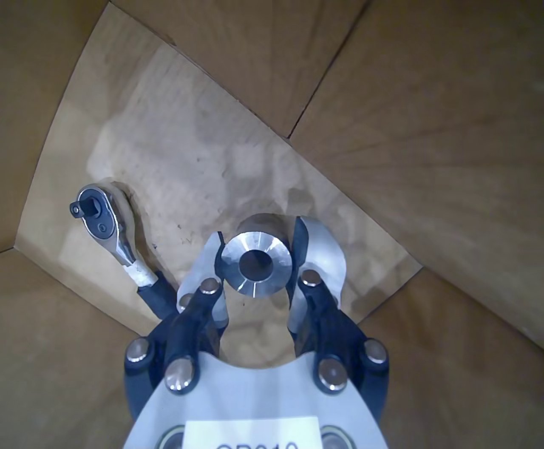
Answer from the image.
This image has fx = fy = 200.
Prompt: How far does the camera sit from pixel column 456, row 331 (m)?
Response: 0.113 m

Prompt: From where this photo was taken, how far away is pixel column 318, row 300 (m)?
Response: 0.079 m

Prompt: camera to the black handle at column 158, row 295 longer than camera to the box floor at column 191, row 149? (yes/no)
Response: yes

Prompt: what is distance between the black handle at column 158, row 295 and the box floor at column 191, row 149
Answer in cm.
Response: 11.4 cm

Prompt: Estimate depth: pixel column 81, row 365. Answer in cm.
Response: 14.8 cm

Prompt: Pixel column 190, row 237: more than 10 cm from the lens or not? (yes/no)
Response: yes

